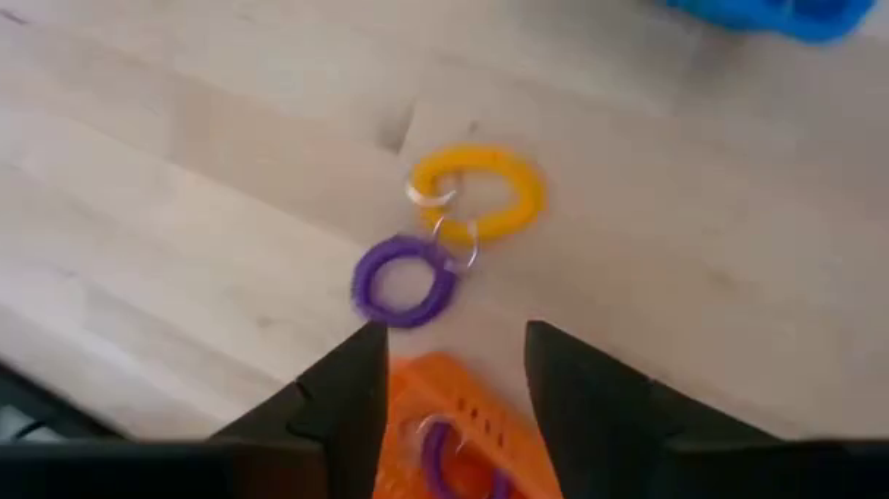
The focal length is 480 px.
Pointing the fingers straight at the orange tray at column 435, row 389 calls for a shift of 0.3 centimetres left and 6.8 centimetres down.
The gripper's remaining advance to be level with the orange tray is 7.6 centimetres.
